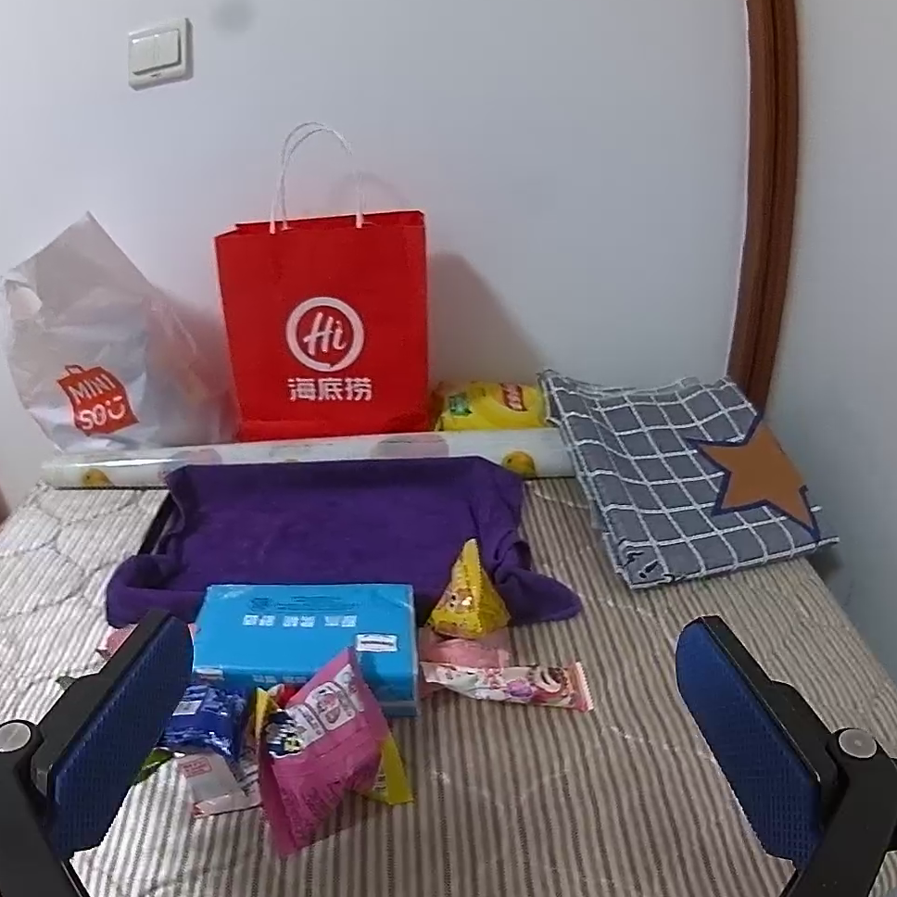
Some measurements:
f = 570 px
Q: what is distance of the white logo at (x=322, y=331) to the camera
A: 59.5 centimeters.
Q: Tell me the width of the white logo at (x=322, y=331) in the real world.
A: 8.6 centimeters.
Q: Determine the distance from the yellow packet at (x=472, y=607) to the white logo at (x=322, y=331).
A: 35.4 centimeters.
